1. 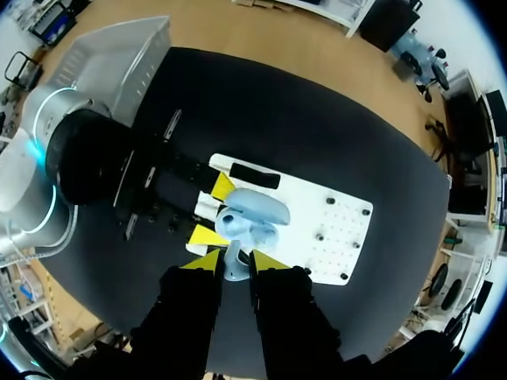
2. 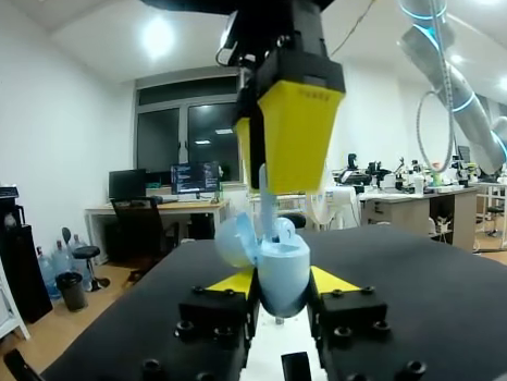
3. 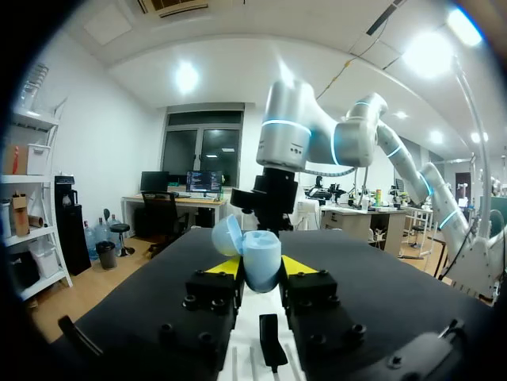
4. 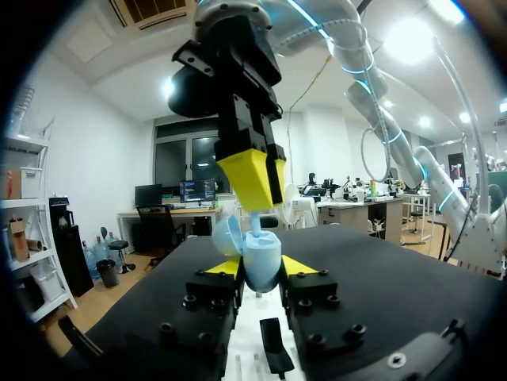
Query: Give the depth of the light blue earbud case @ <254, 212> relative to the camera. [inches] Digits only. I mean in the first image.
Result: 5.0
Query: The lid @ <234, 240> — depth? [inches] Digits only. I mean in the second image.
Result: 4.4
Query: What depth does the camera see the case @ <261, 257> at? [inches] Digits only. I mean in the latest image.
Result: 4.2
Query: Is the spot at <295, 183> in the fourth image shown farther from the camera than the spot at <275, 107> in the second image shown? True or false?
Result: true
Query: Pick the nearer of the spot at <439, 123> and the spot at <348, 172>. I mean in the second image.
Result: spot at <348, 172>
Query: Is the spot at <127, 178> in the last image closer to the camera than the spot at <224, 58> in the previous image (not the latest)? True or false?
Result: false
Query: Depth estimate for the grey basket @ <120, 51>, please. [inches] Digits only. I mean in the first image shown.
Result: 10.5
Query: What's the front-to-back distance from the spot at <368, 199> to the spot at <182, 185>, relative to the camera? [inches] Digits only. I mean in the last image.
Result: 27.1
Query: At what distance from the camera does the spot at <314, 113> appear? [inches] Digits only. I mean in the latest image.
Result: 107.8
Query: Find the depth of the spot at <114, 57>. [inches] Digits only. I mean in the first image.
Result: 10.5
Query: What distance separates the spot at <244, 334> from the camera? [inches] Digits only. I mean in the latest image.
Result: 5.8
